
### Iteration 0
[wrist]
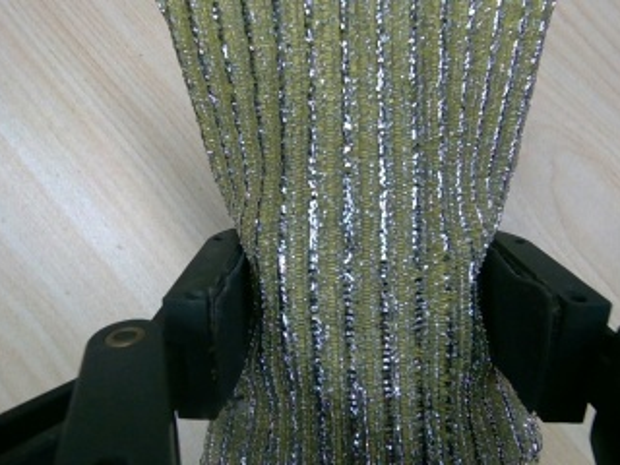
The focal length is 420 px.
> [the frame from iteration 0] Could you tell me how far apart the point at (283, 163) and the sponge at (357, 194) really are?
Approx. 14 mm
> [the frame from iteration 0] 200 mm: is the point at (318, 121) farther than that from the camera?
No

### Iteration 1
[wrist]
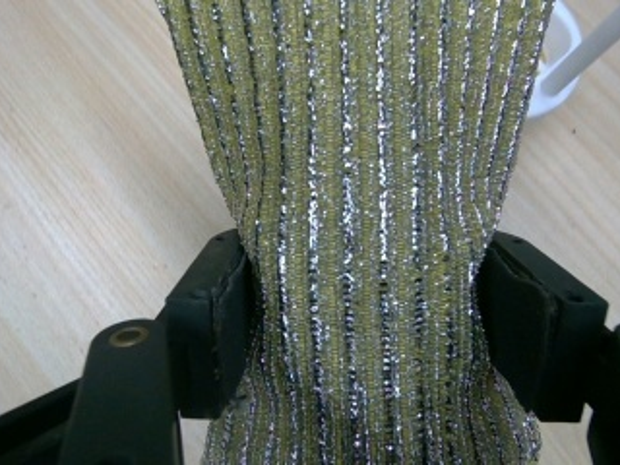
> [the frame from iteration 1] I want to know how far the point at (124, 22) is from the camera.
Approx. 183 mm
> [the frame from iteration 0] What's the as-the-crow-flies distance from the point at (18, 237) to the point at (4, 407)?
Approx. 56 mm

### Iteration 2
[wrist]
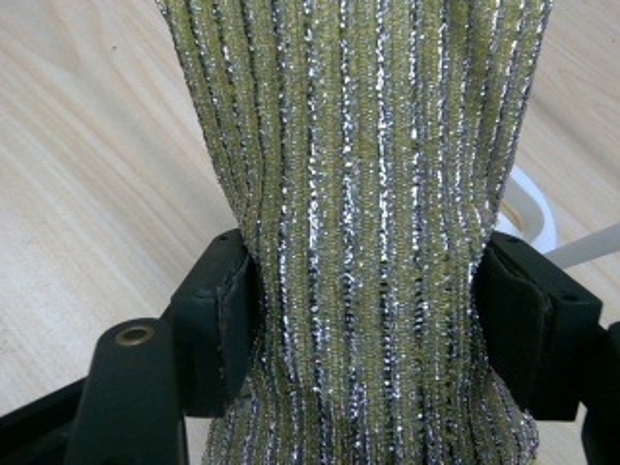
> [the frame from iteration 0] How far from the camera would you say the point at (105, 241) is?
Approx. 148 mm
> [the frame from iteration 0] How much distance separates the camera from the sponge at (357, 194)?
Approx. 74 mm
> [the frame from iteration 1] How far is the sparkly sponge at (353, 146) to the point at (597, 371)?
Approx. 54 mm
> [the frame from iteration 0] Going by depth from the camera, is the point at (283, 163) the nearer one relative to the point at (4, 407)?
Yes
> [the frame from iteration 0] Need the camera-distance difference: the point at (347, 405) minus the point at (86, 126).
Approx. -73 mm
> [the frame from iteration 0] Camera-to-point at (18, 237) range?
Approx. 148 mm
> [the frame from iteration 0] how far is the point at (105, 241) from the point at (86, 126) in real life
Approx. 42 mm
